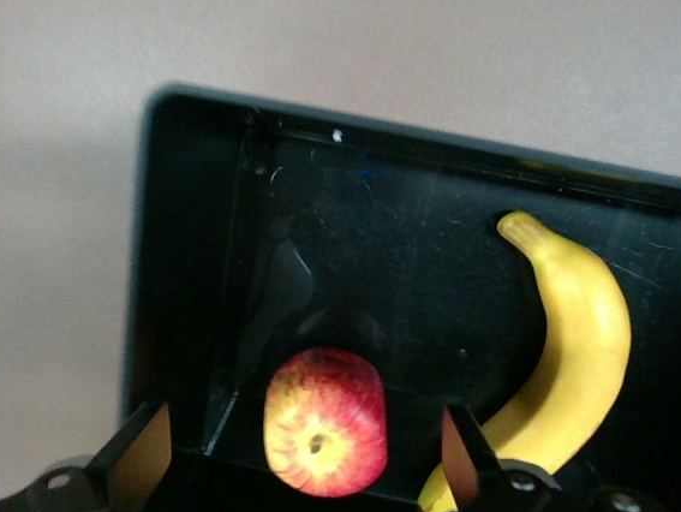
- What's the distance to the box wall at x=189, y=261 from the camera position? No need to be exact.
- Around 23 cm
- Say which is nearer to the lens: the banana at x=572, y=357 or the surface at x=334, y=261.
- The banana at x=572, y=357
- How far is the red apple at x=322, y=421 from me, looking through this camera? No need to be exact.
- Around 23 cm
